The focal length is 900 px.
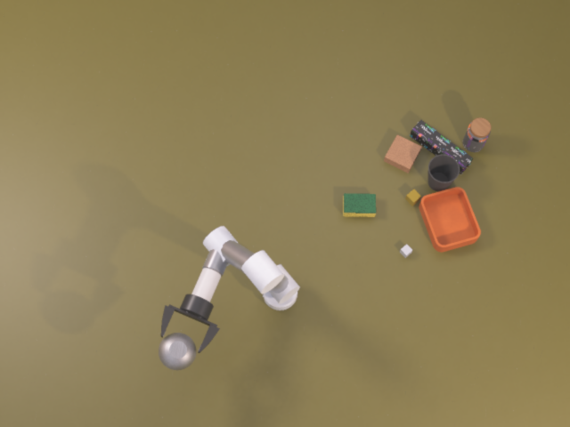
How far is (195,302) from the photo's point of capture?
2.154 meters

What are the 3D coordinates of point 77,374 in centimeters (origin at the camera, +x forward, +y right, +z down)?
(234.7, -53.9, 41.8)

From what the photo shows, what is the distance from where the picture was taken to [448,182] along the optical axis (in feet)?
8.056

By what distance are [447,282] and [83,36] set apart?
1300 mm

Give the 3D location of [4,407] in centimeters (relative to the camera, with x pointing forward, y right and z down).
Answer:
(231.4, -71.9, 49.9)

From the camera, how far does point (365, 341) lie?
2386 mm

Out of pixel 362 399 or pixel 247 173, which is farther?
pixel 247 173

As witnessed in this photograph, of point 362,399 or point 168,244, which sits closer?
point 362,399

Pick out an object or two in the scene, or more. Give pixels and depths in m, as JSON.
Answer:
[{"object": "box", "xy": [403, 154], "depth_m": 2.551}, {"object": "cup", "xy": [442, 172], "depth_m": 2.555}]

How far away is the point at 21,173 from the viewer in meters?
2.551

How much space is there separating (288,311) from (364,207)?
358mm

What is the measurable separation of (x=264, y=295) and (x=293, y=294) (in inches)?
3.46

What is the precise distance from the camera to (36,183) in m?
2.541

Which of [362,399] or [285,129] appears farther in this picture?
[285,129]

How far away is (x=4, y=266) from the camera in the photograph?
8.044ft

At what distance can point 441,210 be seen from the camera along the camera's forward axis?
8.266 feet

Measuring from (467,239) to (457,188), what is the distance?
0.502ft

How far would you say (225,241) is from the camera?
7.269ft
